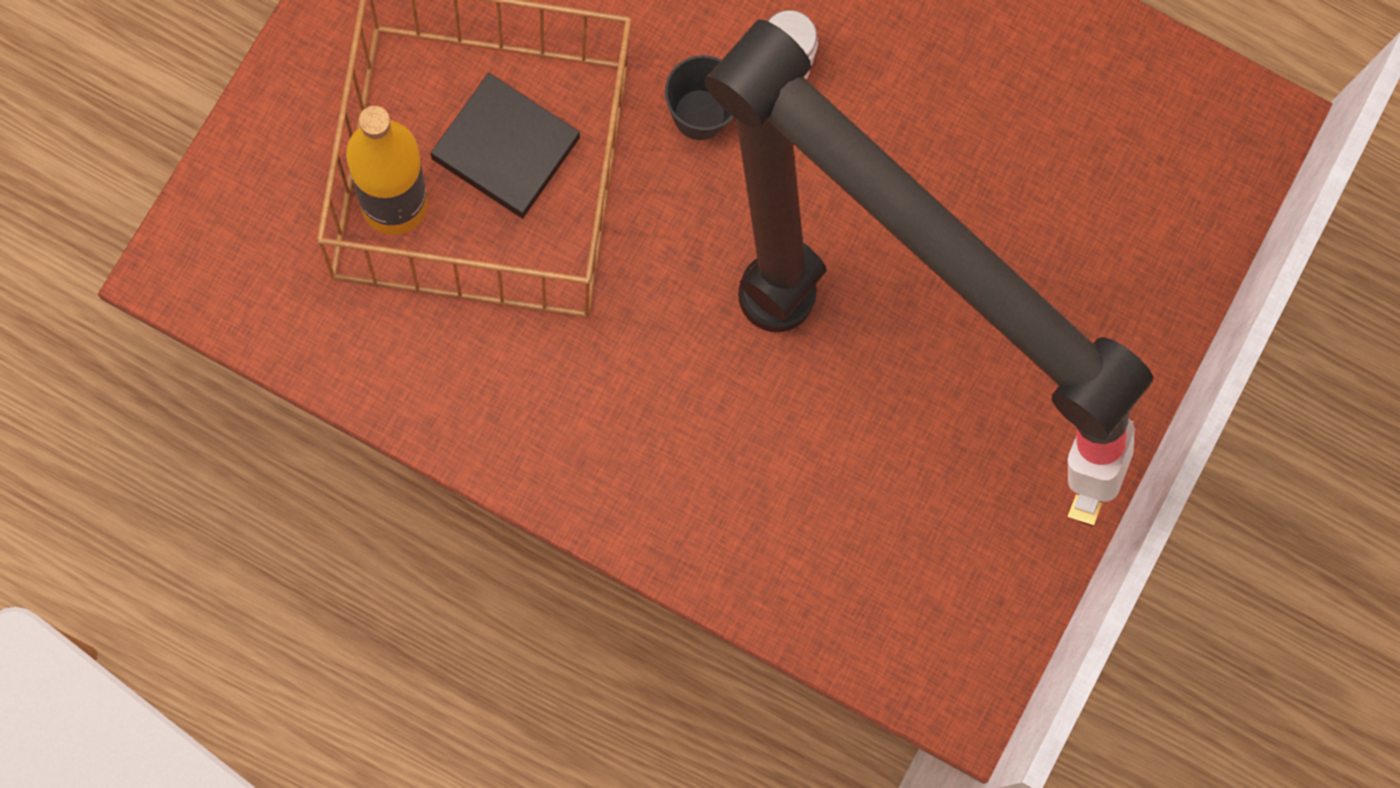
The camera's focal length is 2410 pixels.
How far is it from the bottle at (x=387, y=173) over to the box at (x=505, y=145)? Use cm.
23 centimetres
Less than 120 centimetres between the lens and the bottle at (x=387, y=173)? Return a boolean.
false
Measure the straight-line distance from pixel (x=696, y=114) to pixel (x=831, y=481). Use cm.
45 centimetres
